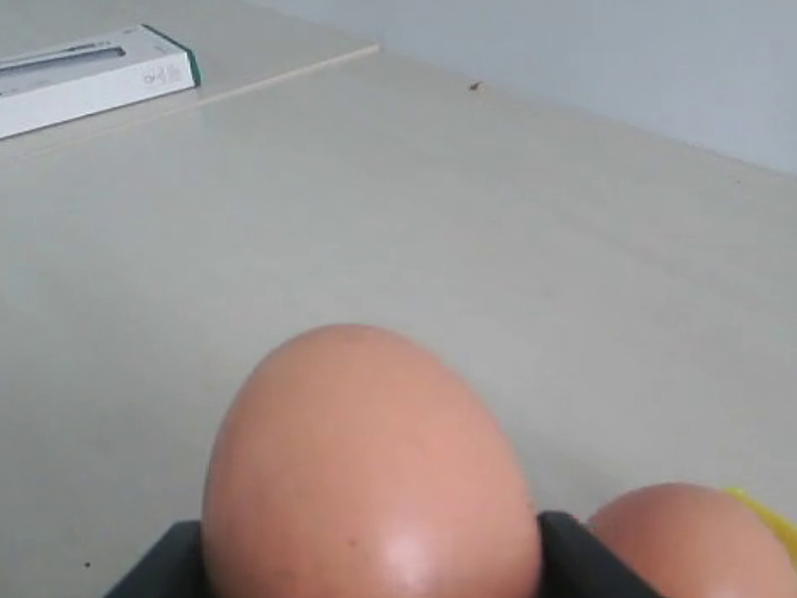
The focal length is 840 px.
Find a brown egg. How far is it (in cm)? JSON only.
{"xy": [374, 558], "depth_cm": 9.0}
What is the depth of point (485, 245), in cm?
37.1
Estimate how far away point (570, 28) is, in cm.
46.6
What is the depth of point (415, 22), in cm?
57.9
